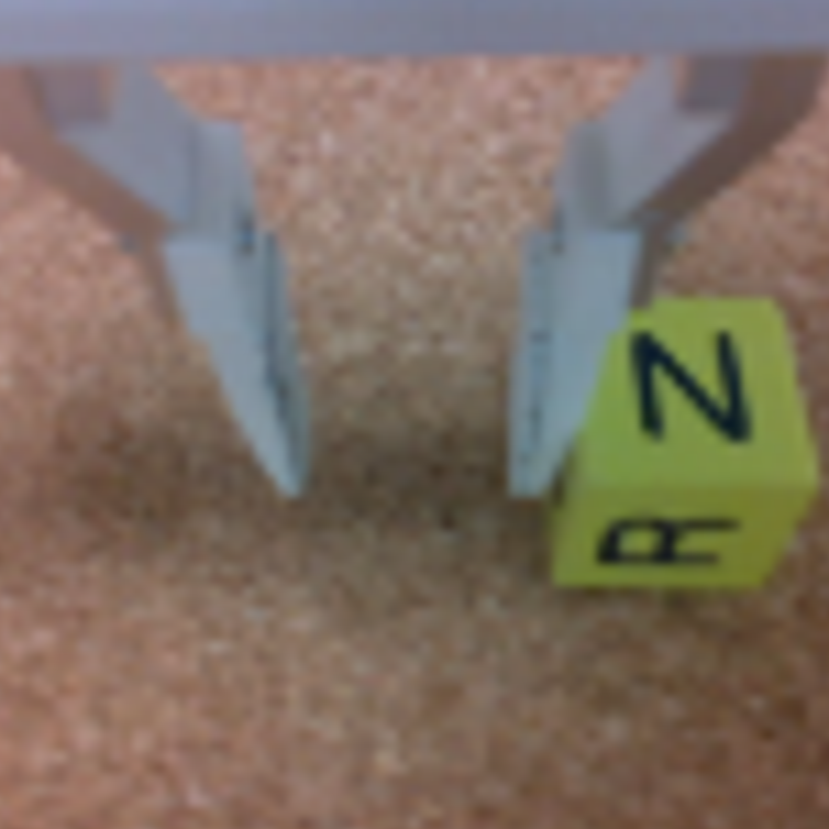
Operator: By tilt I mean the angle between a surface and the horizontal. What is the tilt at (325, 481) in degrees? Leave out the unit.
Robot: 0
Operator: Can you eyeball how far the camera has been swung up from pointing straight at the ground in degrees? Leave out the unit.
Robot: 35
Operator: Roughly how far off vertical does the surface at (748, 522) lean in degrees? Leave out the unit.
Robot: 1
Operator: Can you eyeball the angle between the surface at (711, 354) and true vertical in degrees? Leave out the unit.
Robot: 87
